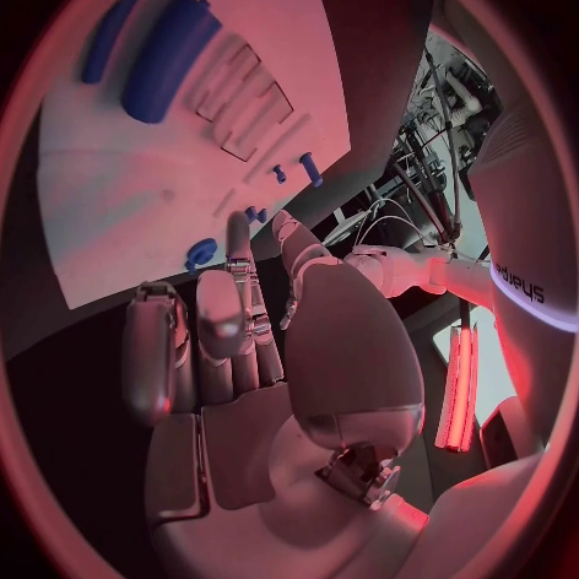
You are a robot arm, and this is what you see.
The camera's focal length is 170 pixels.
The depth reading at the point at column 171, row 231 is 19 centimeters.
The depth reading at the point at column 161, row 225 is 17 centimeters.
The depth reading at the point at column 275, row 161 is 20 centimeters.
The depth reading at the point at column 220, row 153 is 14 centimeters.
